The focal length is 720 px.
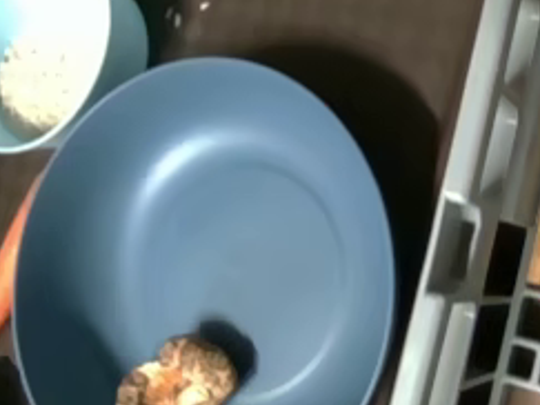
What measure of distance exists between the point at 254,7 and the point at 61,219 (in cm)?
14.7

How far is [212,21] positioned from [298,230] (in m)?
0.130

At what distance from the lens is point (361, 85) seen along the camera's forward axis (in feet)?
1.146

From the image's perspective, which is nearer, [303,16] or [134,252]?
[303,16]

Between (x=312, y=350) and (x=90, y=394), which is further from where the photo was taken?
(x=90, y=394)

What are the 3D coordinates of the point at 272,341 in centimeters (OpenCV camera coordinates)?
(0.3, 6.6, 35.8)

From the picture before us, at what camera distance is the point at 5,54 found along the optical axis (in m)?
0.452

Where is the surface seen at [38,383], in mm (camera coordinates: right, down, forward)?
(-106, 84, 368)

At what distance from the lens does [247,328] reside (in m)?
0.366

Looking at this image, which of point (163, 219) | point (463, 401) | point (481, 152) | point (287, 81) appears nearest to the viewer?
point (481, 152)

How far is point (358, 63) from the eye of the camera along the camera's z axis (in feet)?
1.153

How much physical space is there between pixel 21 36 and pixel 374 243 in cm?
26.0

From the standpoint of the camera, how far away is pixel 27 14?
1.464 ft

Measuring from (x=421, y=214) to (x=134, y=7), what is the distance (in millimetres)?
197

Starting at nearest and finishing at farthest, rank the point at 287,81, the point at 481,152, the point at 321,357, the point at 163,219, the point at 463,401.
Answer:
the point at 481,152 → the point at 463,401 → the point at 287,81 → the point at 321,357 → the point at 163,219

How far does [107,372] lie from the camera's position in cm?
39.1

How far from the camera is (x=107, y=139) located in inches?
14.81

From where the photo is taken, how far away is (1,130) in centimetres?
42.9

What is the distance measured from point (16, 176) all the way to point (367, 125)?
0.229 m

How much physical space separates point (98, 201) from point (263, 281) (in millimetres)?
97

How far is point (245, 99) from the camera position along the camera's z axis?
35.0cm

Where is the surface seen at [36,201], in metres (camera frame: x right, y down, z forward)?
(-0.111, -0.002, 0.376)

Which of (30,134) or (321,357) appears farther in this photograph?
(30,134)
